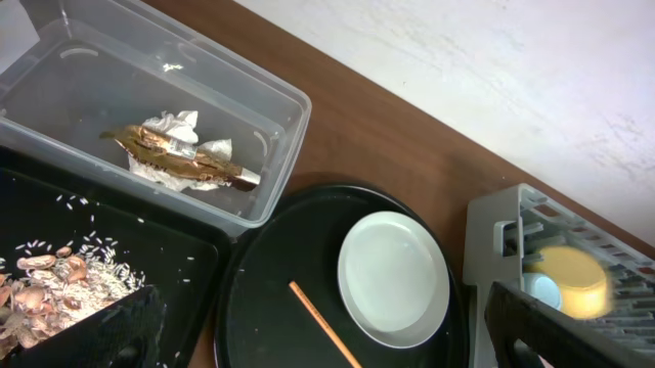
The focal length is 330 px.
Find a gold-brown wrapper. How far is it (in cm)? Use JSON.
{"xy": [160, 151], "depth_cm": 36.5}
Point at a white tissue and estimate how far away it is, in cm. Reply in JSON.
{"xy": [176, 127], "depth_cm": 38.0}
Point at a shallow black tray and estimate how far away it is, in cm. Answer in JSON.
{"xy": [269, 333], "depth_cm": 39.6}
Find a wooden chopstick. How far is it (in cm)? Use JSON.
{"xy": [294, 286], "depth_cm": 42.6}
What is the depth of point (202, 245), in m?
0.392
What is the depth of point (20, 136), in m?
0.297
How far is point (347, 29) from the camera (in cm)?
55.2
